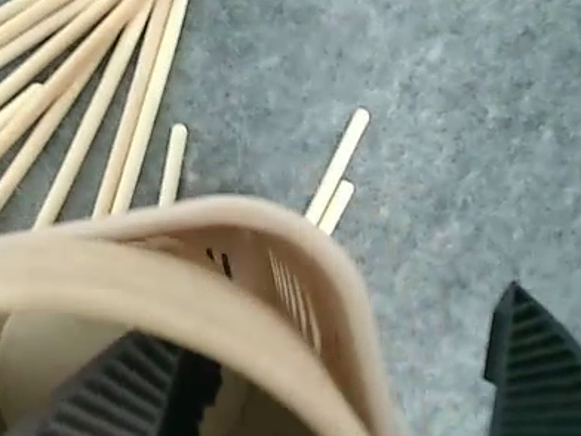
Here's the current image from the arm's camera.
nearest to cam (the surface at (479, 346)|the desk at (525, 17)): The desk at (525, 17).
spatial distance the desk at (525, 17) to the surface at (196, 183): 3.0 inches.
distance the surface at (519, 257) to the surface at (421, 203): 1.0 inches.
the surface at (196, 183) depth from viewpoint: 5.7 inches.
lens-to-surface at (421, 203) distance: 5.8 inches.
